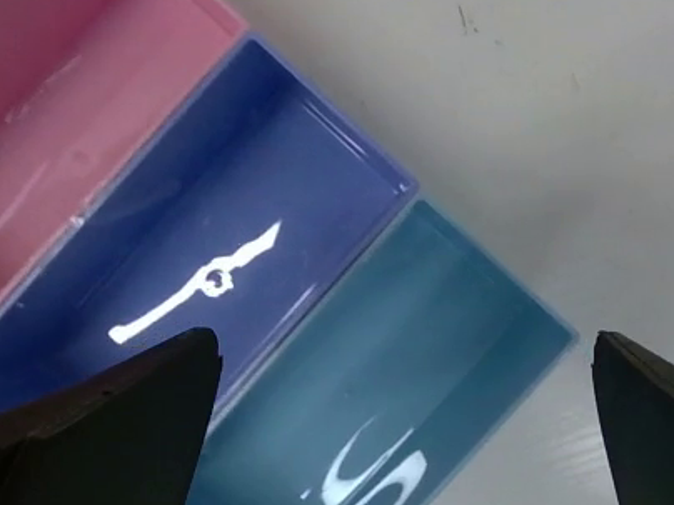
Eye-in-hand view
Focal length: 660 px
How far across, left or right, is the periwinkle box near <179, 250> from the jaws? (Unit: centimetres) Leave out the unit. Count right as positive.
-10.0

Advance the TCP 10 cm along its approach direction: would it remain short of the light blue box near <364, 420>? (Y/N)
N

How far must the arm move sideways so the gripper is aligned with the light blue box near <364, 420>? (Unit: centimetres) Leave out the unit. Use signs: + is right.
-2.3

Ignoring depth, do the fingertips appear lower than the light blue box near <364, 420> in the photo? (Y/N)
N

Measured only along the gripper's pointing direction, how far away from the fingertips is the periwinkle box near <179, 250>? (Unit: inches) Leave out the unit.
3.9

